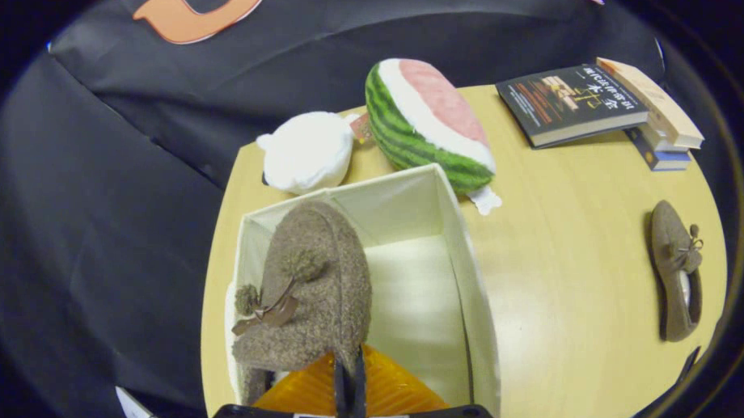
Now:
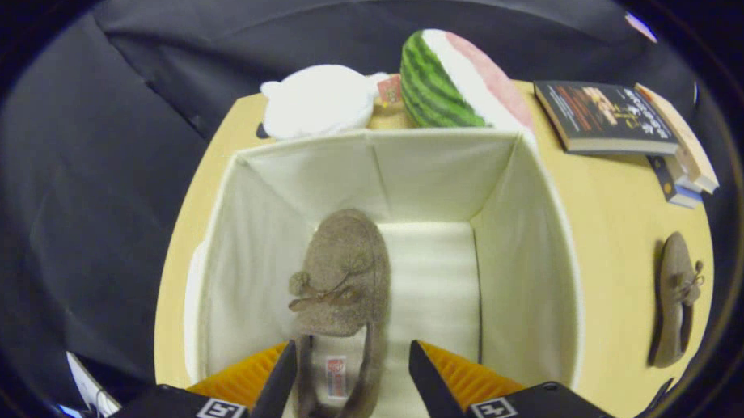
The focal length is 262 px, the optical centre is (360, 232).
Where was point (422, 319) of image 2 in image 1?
[414, 322]
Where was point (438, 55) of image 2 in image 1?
[390, 90]
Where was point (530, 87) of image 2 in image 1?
[494, 90]
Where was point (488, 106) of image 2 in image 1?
[437, 131]
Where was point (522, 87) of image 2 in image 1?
[487, 92]
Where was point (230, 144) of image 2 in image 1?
[242, 192]
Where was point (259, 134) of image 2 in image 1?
[264, 182]
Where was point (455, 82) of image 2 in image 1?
[406, 116]
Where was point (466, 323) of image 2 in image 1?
[451, 329]
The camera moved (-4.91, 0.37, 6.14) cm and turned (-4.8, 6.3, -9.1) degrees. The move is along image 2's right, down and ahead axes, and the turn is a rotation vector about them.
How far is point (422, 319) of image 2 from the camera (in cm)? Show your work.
Match in image 1: (414, 322)
Lens distortion: too large to triangulate
Estimated depth ≈ 24.5 cm
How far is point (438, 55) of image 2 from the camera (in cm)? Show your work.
Match in image 1: (390, 90)
Lens distortion: too large to triangulate
Estimated depth ≈ 22.2 cm
